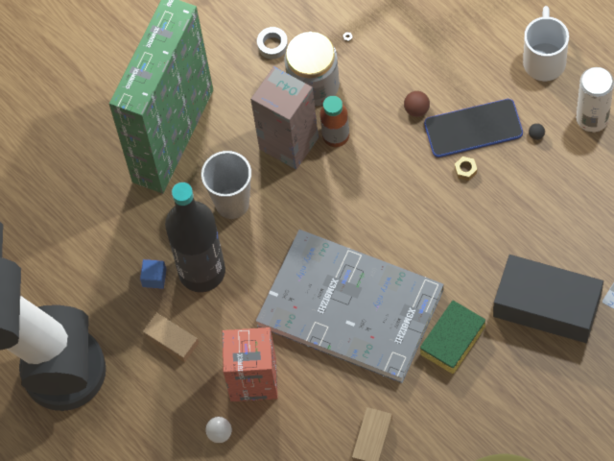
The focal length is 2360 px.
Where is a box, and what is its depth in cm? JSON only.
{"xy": [285, 117], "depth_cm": 366.4}
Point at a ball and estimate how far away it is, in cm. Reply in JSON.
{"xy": [416, 104], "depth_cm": 381.8}
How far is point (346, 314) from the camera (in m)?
3.694
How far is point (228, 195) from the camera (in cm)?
369.0
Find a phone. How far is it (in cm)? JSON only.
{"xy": [473, 128], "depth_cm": 383.0}
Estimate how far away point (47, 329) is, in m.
3.528
